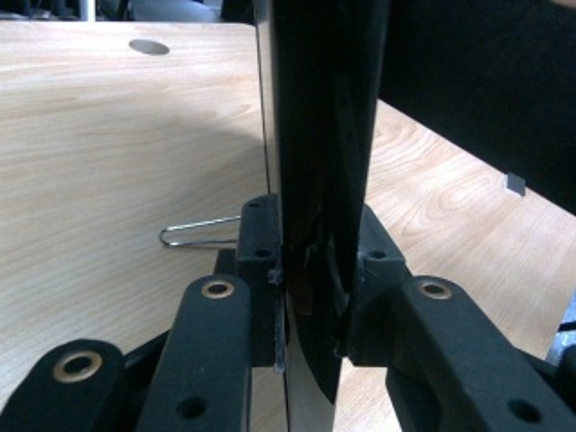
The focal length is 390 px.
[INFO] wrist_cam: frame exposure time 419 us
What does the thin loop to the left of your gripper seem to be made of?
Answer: It seems to be made of shiny metal wire.
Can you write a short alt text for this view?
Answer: A black robotic gripper holds a glossy dark upright object over a light wood-grain table.
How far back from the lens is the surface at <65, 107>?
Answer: 33.2 centimetres.
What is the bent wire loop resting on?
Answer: The wire loop is next to your gripper, above or on the light wood-grain tabletop.
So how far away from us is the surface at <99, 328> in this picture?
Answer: 19.4 centimetres.
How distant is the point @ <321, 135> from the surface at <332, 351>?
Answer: 4.7 centimetres.
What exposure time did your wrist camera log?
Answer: 419 us
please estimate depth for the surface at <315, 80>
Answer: 6.1 centimetres.
